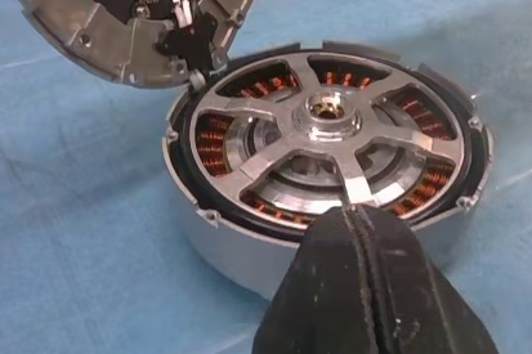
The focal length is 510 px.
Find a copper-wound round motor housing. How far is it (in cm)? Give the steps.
Position in the image: (302, 131)
Endpoints: (178, 190), (488, 132)
Span in the image = √((488 − 178)² + (190 − 132)²) = 315 px
Physical span ≈ 9.5 cm
Distance = focal length × physical span ÷ span in the image = 510 × 9.5 ÷ 315 = 15.4 cm
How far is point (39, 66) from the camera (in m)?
0.234
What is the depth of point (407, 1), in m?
0.284
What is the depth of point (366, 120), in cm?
15.1
